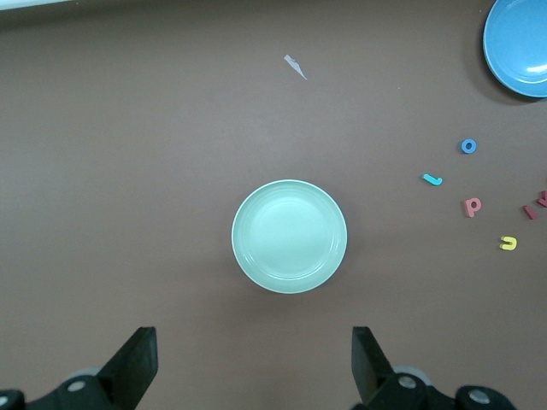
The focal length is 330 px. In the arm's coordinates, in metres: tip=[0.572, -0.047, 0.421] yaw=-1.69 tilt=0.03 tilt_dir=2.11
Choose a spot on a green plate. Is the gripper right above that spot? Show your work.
Green plate: at (289, 232)
Where the gripper would land: (276, 217)
Error right in the picture ~ 0.021 m
Error up in the picture ~ -0.027 m
Picture right, in the arm's axes = (cos(yaw), sin(yaw)) = (cos(-1.69), sin(-1.69)) = (-0.119, -0.993)
Picture up, in the arm's axes = (-sin(yaw), cos(yaw)) = (0.993, -0.119)
Move = error right * picture right + error up * picture up = 0.021 * (-0.119, -0.993) + (-0.027) * (0.993, -0.119) = (-0.029, -0.018) m
Goal = tip + move = (0.572, -0.047) + (-0.029, -0.018) = (0.543, -0.065) m
Distance to move = sqrt((-0.029)**2 + (-0.018)**2) = 0.034 m
Lined up (within 0.02 m)? 0.034 >= 0.02, so no
